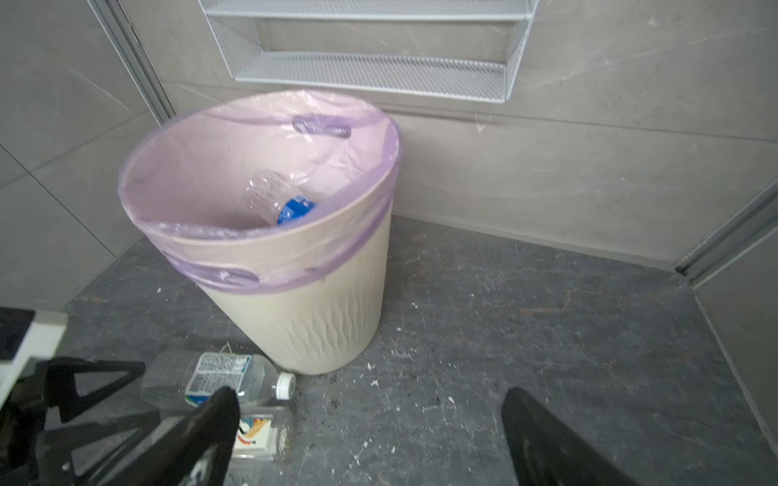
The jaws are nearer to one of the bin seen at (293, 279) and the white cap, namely the bin.
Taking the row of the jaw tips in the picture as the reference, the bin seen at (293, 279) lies above it.
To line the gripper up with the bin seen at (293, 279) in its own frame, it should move 6.2 cm to the left and 4.0 cm down.
